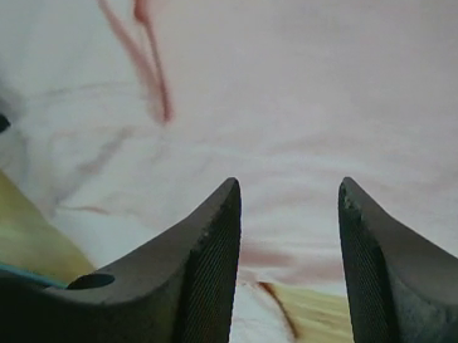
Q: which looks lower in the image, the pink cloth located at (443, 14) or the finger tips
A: the finger tips
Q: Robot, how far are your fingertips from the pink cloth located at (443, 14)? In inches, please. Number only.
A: 4.0
